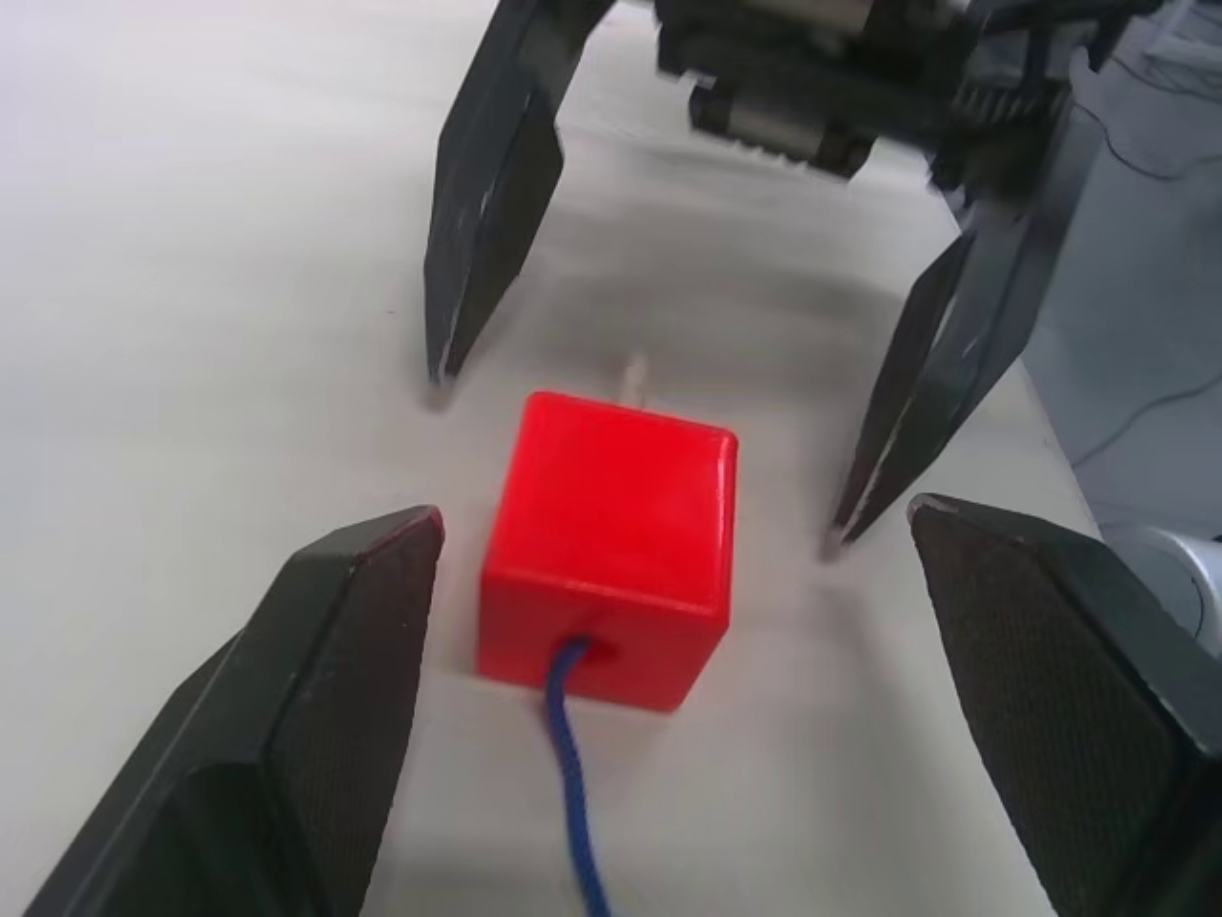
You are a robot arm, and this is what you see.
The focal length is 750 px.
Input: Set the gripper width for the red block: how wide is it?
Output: 2.9 centimetres
